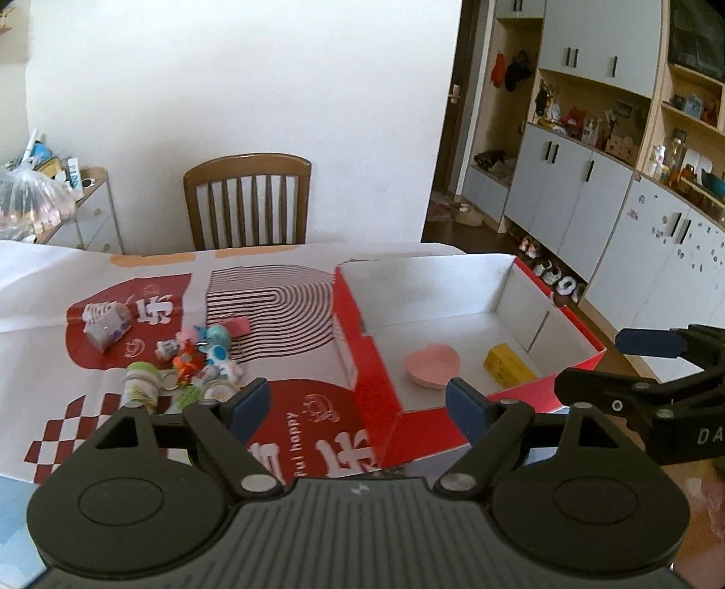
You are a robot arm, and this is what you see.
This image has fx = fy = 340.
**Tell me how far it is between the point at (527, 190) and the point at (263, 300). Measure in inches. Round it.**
92 in

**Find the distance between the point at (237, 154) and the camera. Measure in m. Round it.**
1.03 m

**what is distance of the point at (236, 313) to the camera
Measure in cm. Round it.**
45 cm

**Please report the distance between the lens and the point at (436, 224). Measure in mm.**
2608 mm

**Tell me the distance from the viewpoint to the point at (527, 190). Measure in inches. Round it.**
86 in

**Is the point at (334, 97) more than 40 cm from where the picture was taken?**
Yes

